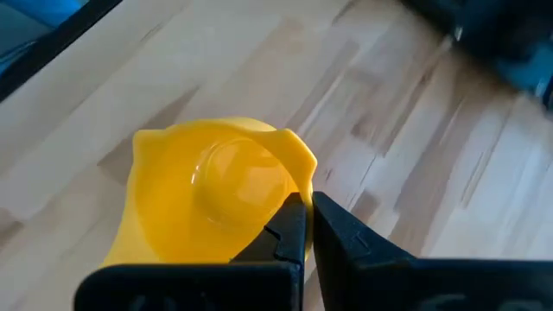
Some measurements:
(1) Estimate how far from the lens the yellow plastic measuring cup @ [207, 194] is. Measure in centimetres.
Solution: It's 13.3 cm away.
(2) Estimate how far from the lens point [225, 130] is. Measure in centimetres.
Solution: It's 11.5 cm away.
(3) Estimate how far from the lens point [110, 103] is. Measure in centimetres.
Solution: It's 26.4 cm away.
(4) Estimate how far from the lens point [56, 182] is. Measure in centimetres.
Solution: It's 24.1 cm away.
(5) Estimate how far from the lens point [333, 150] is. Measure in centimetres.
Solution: It's 28.3 cm away.
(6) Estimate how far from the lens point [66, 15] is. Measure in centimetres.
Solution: It's 28.4 cm away.
